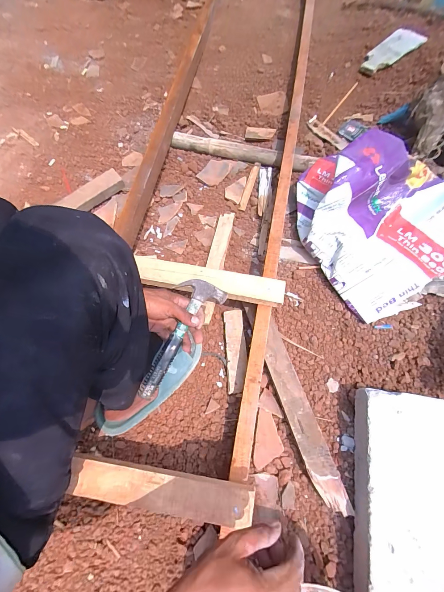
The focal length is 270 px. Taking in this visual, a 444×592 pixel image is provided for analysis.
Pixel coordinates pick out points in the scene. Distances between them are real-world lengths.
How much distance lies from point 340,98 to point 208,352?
1.039 metres

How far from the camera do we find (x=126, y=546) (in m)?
0.529

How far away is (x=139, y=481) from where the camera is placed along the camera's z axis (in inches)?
18.16

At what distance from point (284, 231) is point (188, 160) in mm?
429

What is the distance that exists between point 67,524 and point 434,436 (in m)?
0.747

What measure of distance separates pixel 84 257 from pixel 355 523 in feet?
2.176

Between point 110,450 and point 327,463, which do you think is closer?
point 327,463

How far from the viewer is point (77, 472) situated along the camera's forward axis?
469mm

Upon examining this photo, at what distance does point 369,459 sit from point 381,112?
108.1 cm

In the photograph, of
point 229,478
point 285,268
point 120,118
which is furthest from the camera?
point 120,118

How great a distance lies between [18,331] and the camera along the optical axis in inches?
8.90

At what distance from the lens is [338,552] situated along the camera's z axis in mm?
514

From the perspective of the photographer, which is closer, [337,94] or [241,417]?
[241,417]

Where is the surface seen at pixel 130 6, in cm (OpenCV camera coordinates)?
(-42.3, -133.8, 124.0)

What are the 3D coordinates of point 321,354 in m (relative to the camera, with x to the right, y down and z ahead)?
(0.244, 0.144, 0.661)

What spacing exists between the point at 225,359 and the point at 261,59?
3.880 feet

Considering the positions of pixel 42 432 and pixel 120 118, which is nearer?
pixel 42 432

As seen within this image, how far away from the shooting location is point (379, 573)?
17.35 inches

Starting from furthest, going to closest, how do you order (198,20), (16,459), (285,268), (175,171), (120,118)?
1. (198,20)
2. (120,118)
3. (175,171)
4. (285,268)
5. (16,459)

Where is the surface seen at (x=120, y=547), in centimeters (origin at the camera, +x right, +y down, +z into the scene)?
(-20.0, 49.5, 52.8)

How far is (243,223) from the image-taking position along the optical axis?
2.726ft

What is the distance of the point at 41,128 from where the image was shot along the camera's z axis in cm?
102.3

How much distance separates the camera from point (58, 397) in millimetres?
262
